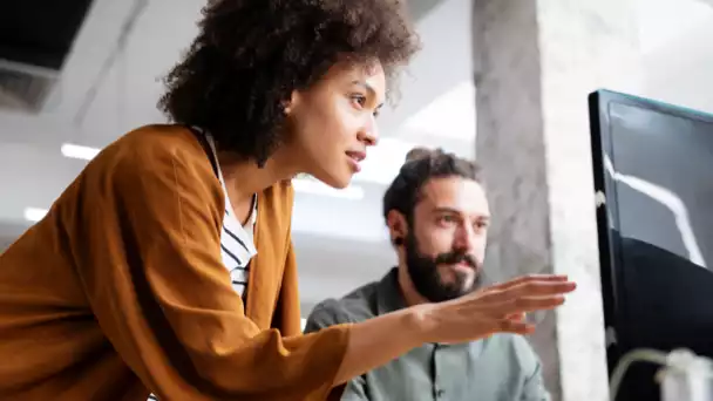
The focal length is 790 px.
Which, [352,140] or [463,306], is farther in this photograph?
[352,140]

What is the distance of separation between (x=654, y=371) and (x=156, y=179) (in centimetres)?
63

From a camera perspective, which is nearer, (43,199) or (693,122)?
(693,122)

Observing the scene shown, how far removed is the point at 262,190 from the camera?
96 centimetres

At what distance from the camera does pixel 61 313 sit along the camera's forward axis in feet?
2.60

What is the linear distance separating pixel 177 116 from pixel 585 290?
943 mm

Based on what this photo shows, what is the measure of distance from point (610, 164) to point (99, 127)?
2.56 m

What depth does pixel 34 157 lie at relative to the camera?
3416 millimetres

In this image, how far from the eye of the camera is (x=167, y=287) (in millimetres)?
731

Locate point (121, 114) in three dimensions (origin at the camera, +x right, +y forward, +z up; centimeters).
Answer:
(-90, 301, 33)

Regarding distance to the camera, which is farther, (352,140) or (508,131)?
(508,131)

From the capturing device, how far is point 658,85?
8.93ft

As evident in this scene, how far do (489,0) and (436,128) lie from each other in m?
1.40

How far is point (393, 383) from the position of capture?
4.13 feet

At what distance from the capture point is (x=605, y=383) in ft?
5.01

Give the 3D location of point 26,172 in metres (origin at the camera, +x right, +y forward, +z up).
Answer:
(-1.45, 3.45, 0.12)

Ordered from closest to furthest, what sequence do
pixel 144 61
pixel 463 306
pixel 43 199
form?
pixel 463 306 < pixel 144 61 < pixel 43 199

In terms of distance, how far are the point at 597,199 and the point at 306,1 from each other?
435 mm

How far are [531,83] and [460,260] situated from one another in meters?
0.49

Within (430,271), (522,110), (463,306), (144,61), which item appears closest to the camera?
(463,306)

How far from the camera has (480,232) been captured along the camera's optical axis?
143cm

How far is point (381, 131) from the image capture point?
3254mm

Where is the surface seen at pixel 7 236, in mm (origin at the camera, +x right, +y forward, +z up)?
(-1669, 3764, -171)
